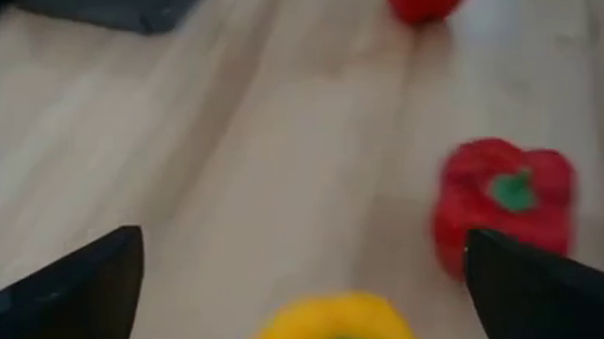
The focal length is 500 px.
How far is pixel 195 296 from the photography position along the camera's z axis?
27.1 centimetres

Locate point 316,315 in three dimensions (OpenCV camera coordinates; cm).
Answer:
(0.5, 5.5, 19.1)

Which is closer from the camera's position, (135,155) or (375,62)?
(135,155)

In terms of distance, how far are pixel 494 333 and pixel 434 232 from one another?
143 millimetres

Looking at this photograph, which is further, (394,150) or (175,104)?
(175,104)

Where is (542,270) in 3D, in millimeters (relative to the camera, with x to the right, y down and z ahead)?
(40, 17, 86)

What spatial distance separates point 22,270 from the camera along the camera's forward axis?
279mm

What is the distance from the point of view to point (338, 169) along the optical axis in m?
0.332

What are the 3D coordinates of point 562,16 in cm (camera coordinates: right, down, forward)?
(22.6, -13.4, 45.1)

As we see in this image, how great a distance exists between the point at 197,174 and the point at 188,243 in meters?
0.054

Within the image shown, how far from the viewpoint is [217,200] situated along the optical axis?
31.4 centimetres

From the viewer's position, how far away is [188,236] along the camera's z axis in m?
0.297

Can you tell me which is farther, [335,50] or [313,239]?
[335,50]

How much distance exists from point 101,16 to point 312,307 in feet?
1.156

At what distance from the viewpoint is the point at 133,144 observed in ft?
1.134

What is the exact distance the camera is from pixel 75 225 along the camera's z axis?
300 mm

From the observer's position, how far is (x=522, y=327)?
3.54 inches

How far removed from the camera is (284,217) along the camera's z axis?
0.307 metres

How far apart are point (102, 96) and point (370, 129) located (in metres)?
0.206

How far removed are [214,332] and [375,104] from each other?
20.3 cm

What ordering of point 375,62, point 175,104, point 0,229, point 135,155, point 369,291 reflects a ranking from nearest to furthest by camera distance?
point 369,291 → point 0,229 → point 135,155 → point 175,104 → point 375,62

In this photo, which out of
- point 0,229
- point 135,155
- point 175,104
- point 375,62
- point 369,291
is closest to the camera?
point 369,291

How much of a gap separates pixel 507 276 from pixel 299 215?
218 mm
